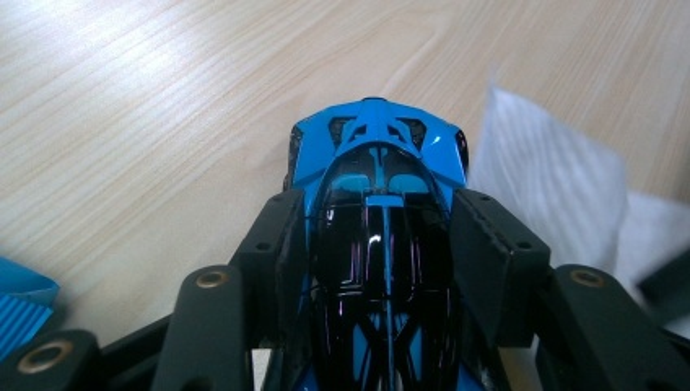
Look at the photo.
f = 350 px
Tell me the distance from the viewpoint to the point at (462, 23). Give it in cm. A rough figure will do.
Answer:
21 centimeters
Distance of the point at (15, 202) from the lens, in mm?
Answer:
145 millimeters
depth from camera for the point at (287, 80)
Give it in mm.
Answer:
181 millimeters
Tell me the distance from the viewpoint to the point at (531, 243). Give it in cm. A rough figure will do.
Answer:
7 centimeters
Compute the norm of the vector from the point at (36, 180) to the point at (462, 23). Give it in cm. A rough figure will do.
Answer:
23 centimeters
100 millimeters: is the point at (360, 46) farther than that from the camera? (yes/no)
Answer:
yes
